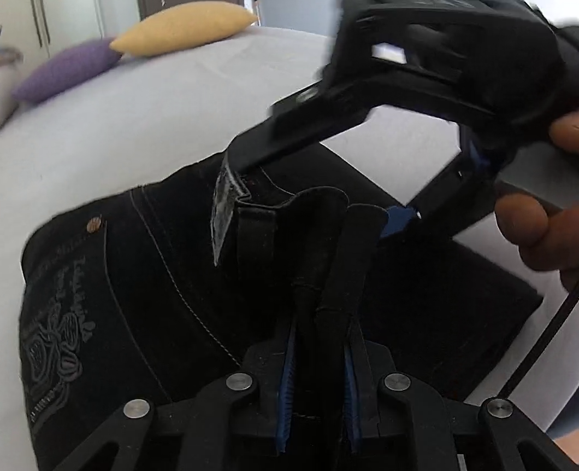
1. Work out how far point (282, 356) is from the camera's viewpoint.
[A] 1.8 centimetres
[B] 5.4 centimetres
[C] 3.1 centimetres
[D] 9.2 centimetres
[D]
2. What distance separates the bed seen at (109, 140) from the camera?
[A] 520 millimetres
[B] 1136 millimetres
[A]
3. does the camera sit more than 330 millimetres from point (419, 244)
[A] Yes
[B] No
[B]
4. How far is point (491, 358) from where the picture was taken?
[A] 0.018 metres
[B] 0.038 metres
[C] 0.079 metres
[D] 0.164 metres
[D]
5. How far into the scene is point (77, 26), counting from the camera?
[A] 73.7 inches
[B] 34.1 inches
[A]
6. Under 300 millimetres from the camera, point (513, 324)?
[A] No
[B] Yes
[B]
